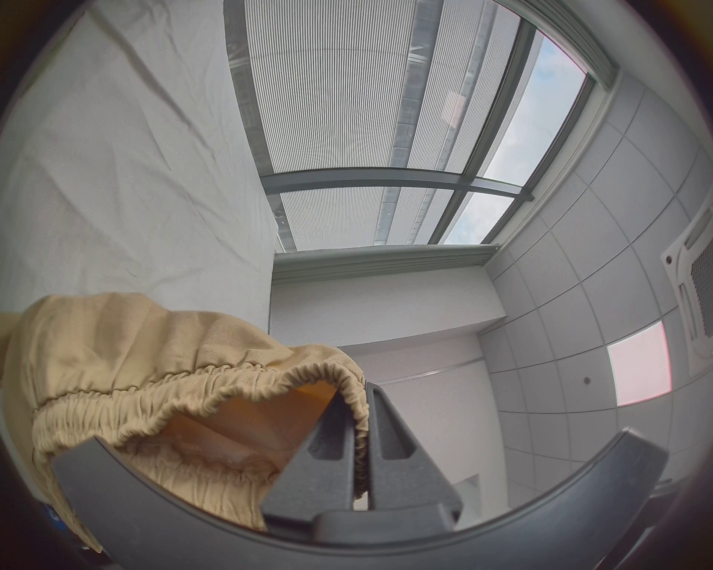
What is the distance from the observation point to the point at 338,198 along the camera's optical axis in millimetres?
1406

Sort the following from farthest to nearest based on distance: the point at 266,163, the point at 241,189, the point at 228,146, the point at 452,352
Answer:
the point at 452,352 > the point at 266,163 > the point at 241,189 > the point at 228,146

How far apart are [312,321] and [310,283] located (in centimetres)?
44.6

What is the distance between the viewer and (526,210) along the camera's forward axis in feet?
5.278

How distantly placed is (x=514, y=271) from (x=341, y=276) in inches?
83.60

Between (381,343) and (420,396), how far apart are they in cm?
113.6

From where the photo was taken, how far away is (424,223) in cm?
181.7

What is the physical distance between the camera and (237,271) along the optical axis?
777 mm

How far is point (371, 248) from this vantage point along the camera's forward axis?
1.878 m

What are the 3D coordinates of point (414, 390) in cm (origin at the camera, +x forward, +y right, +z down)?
(237.0, 82.0, 145.1)

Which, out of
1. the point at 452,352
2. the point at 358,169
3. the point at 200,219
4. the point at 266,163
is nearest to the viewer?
the point at 200,219

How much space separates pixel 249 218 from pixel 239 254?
25.1 cm

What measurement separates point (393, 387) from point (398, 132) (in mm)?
2757

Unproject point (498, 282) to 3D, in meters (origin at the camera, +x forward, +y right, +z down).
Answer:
(2.242, 1.941, -0.041)

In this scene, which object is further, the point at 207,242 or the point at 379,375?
the point at 379,375

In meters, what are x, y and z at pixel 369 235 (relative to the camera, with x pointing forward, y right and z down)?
(1.832, 0.137, -0.480)

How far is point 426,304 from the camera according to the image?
2137 millimetres

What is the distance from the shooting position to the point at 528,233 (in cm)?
165.2

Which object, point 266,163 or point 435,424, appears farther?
point 435,424

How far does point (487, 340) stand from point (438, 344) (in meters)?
0.776

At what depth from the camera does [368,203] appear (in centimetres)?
149.5

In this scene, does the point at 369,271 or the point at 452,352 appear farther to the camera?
the point at 452,352

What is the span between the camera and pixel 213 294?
1.888ft
